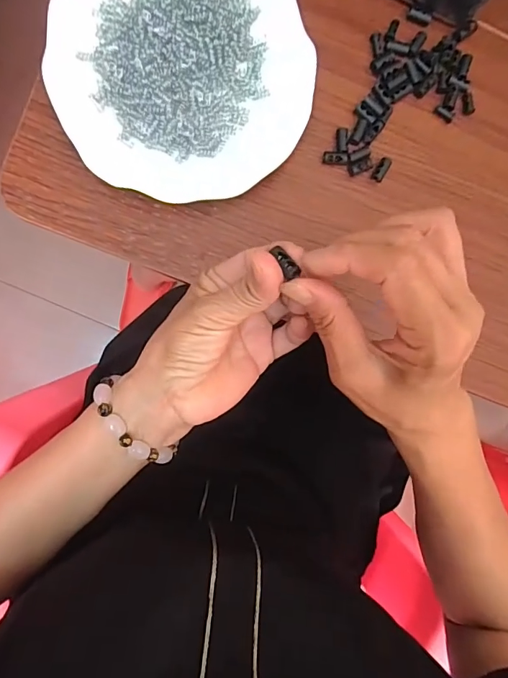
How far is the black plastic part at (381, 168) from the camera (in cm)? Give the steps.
Endpoints: (389, 157), (374, 181)
Real size ≈ 2.3 cm
Apparent size = √((389 - 374)² + (181 - 157)²) = 28 px
Focal length ≈ 430 px
Distance from the camera = focal length · real size / apparent size = 430 · 2.3 / 28 = 35.3 cm
